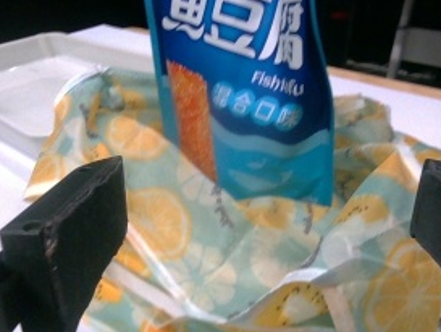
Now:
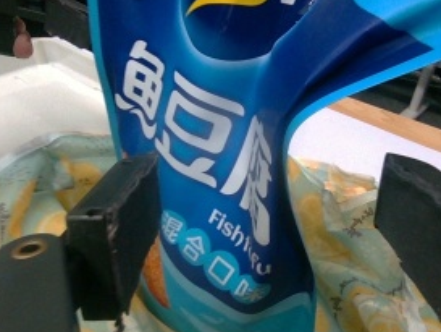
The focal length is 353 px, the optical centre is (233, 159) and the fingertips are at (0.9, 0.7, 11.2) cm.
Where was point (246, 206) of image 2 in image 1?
[279, 59]
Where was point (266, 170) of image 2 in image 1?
[296, 17]
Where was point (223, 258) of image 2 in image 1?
[266, 101]
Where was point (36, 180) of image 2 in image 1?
[98, 96]
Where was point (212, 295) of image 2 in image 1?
[257, 136]
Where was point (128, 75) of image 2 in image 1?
[174, 0]
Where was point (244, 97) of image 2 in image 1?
out of view
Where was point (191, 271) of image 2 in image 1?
[239, 123]
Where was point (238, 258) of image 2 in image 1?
[277, 97]
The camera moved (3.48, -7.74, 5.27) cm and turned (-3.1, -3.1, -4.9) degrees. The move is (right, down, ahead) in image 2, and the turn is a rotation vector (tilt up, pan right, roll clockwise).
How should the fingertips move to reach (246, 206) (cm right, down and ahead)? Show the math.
In image 1: (279, 59)
Lens distortion: small
Without the rotation = (279, 59) rotated by (3.1, 3.1, 4.9) degrees = (309, 42)
Parallax in y = 42 − 206 = -164 px
Pixels from centre = 42 − 159 = -117 px
Depth = (focal length × move down − pixels from centre × move ahead) / parallax = (353 × (-7.74) − (-117) × 5.27) / (-164) = (-2732.22 − (-616.59)) / (-164) = -2115.63 / (-164) = 12.9 cm
Right of the camera = (x − centre x) × depth / focal length = (246 − 233) × 12.9 / 353 = 0.5 cm
Down from the camera = (y − centre y) × depth / focal length = (206 − 159) × 12.9 / 353 = 1.7 cm
Offset = (right, down, depth) − fingertips = (0.5, 1.7, 12.9) − (0.9, 0.7, 11.2) = (-0.4, 1.0, 1.7) cm
Between the fingers? maybe
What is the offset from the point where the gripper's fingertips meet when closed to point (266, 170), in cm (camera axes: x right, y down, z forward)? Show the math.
In image 1: (296, 17)
Lens distortion: small
Without the rotation = (296, 17) rotated by (3.1, 3.1, 4.9) degrees = (331, -1)
Parallax in y = -1 − 170 = -171 px
Pixels from centre = -1 − 159 = -160 px
Depth = (focal length × move down − pixels from centre × move ahead) / parallax = (353 × (-7.74) − (-160) × 5.27) / (-171) = (-2732.22 − (-843.2)) / (-171) = -1889.02 / (-171) = 11.0 cm
Right of the camera = (x − centre x) × depth / focal length = (266 − 233) × 11.0 / 353 = 1.0 cm
Down from the camera = (y − centre y) × depth / focal length = (170 − 159) × 11.0 / 353 = 0.3 cm
Offset = (right, down, depth) − fingertips = (1.0, 0.3, 11.0) − (0.9, 0.7, 11.2) = (0.1, -0.4, -0.2) cm
Between the fingers? yes
